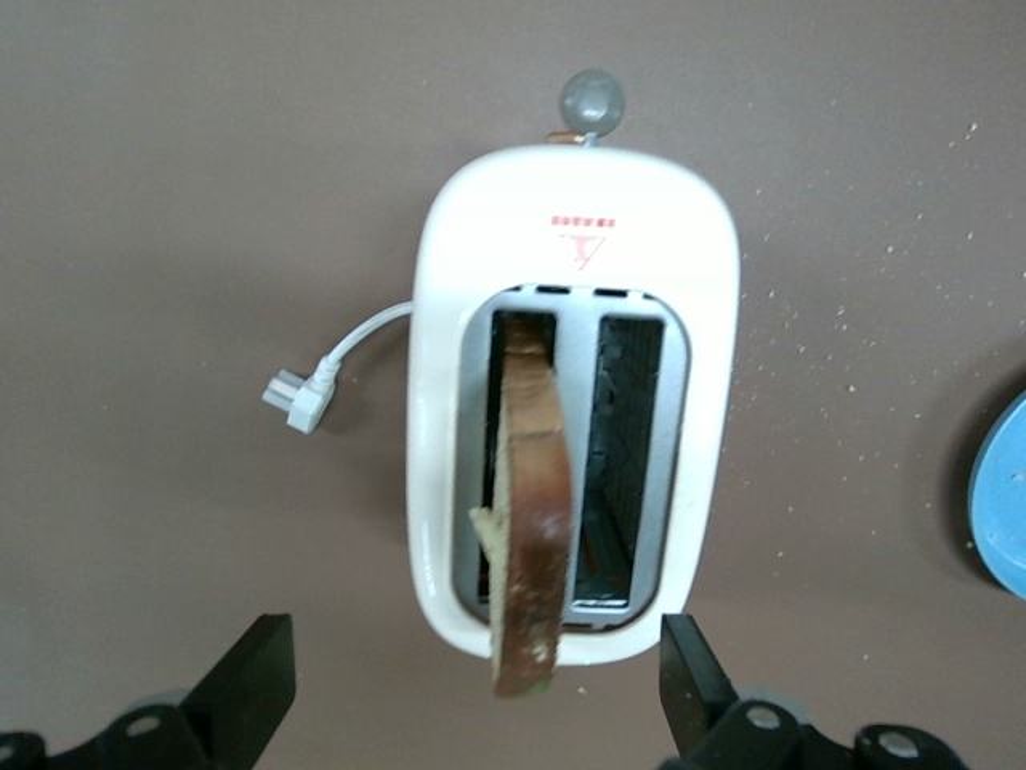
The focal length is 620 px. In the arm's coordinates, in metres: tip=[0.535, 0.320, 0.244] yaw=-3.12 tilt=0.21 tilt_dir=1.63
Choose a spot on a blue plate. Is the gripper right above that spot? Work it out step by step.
Blue plate: at (999, 474)
Going straight down, the gripper lands at: (485, 539)
Offset right in the image ≈ 0.340 m
Offset up in the image ≈ -0.076 m, after correcting for the viewing angle (in raw pixels, the point is above the landing spot)
Image right, in the arm's axes = (cos(yaw), sin(yaw)) = (cos(-3.12), sin(-3.12)) = (-1.000, -0.022)
Image up, in the arm's axes = (-sin(yaw), cos(yaw)) = (0.022, -1.000)
Move = offset right × image right + offset up × image up = 0.340 × (-1.000, -0.022) + (-0.076) × (0.022, -1.000) = (-0.342, 0.069) m
Target = tip + move = (0.535, 0.320) + (-0.342, 0.069) = (0.193, 0.389) m
Length of the move = √((-0.342)² + 0.069²) = 0.349 m
Lined up (within 0.02 m)? 0.349 ≥ 0.02, so no
